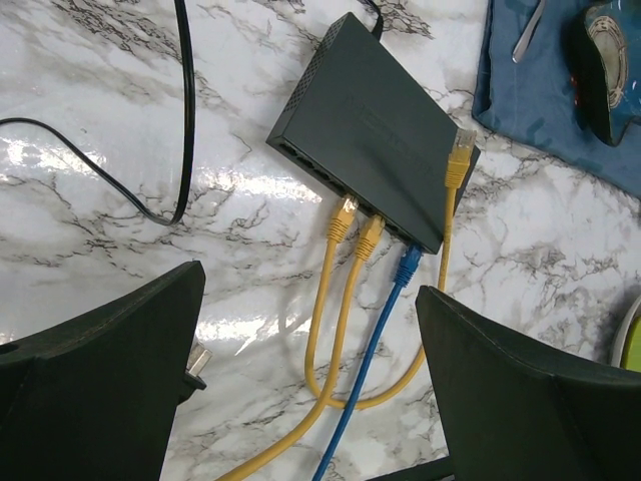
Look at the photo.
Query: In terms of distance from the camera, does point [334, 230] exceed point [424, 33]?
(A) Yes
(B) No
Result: B
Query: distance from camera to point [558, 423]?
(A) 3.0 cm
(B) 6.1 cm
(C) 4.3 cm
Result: B
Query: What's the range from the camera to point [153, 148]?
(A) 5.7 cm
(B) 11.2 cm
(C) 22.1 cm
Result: C
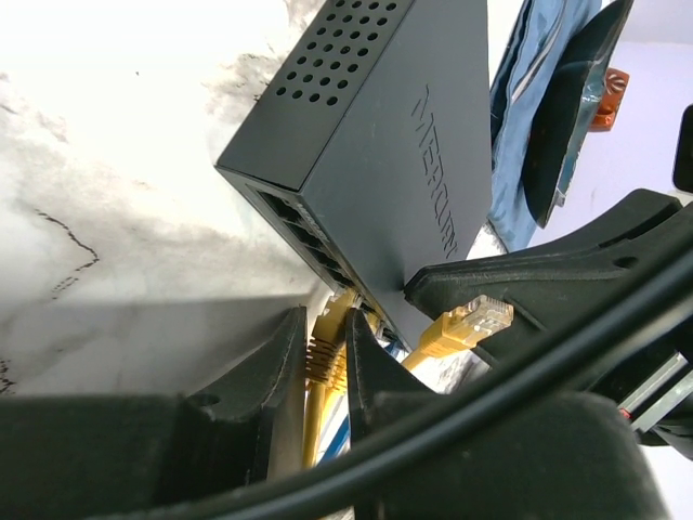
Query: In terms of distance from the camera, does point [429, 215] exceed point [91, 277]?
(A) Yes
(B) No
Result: A
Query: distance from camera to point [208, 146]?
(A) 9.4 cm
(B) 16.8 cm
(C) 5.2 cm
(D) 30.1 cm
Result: A
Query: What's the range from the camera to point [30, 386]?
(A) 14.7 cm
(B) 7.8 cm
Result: B
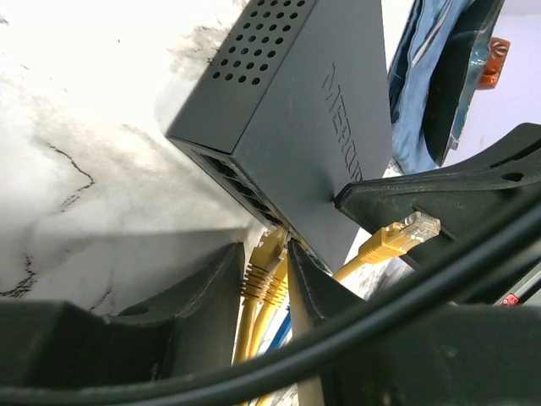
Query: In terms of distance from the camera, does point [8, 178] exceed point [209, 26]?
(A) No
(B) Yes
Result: A
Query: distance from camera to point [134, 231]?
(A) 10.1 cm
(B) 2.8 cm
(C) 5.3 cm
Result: A
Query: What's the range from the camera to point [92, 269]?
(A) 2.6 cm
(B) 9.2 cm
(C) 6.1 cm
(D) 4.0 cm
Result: B
